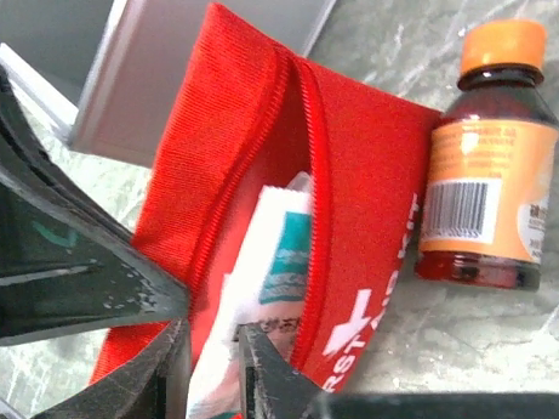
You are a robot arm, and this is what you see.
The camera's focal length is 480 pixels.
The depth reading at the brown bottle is 17 centimetres.
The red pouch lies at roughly 15 centimetres from the camera.
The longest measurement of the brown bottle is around 10 centimetres.
